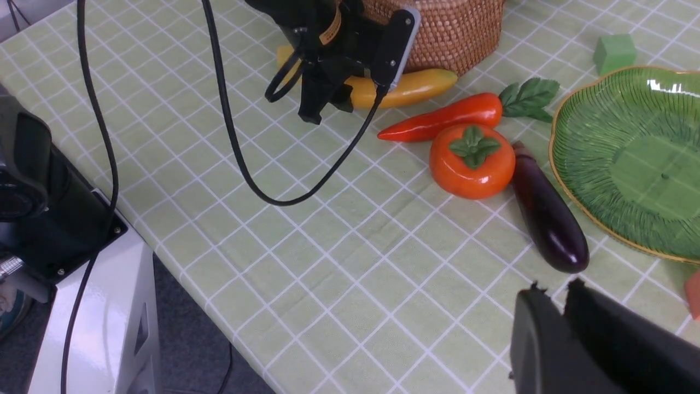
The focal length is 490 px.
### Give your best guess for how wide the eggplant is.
1.6 in.

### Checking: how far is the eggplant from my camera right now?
18.8 in.

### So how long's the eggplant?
5.4 in.

